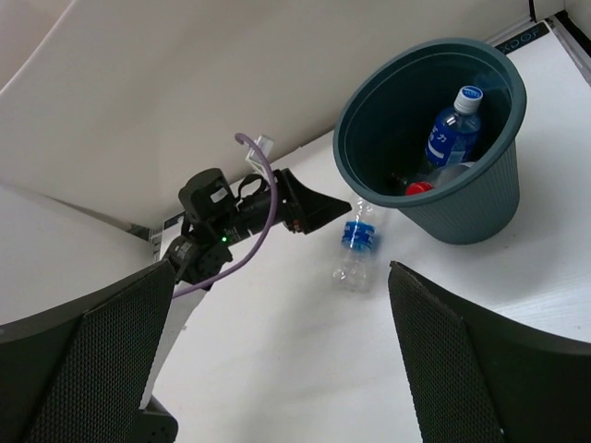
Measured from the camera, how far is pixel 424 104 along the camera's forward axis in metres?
0.539

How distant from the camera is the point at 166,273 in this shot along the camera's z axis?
0.466 ft

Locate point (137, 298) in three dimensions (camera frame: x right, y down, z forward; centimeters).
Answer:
(-5.1, 2.3, 11.5)

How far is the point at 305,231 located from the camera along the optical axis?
0.537 meters

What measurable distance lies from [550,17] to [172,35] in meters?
0.692

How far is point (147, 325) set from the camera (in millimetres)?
123

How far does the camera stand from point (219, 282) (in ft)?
3.009

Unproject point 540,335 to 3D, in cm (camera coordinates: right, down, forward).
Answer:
(5.2, 2.3, 7.6)

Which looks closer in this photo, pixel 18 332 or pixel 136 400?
pixel 18 332

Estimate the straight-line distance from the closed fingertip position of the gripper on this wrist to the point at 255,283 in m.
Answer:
0.707

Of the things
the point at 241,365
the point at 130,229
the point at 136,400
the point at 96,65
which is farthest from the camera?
the point at 130,229

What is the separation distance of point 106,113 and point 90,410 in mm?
816

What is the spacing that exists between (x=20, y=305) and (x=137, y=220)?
15.59 inches

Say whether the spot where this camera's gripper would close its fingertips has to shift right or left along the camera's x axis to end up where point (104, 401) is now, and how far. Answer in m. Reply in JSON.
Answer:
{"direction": "left", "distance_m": 0.045}

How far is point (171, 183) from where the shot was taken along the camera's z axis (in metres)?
1.002

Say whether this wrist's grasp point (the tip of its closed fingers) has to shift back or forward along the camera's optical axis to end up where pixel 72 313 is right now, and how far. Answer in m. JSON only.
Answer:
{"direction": "back", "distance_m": 0.060}

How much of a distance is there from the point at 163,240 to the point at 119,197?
18.9cm

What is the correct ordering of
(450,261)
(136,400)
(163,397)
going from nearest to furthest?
(136,400), (450,261), (163,397)

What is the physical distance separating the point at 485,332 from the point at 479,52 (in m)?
0.454

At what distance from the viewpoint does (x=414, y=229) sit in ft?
2.145

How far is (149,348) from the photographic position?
12.5 cm

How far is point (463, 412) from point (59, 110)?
0.894 meters

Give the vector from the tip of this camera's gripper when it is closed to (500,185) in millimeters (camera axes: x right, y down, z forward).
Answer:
(264, -68, 300)

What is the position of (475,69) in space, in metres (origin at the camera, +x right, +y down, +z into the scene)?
(0.226, -0.198, 0.451)

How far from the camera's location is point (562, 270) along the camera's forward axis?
0.498 metres

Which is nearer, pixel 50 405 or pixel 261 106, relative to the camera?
pixel 50 405

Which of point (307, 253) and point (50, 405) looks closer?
point (50, 405)
